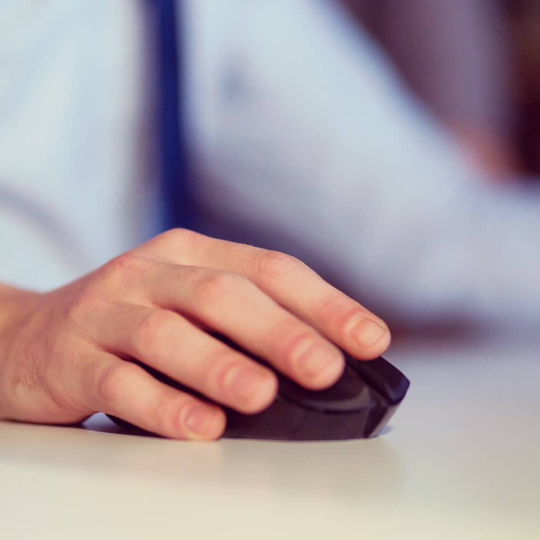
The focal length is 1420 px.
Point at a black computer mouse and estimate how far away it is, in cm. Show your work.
Position in the image: (315, 408)
Edge pixels: (108, 417), (405, 394)
Span in pixels = √((405 - 108)² + (417 - 394)²) = 298 px
True span ≈ 9.5 cm
Depth = focal length · true span / span in pixels = 1420 · 9.5 / 298 = 45.3 cm
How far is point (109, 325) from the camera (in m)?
0.466
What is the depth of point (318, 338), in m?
0.440
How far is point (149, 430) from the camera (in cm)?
46.9
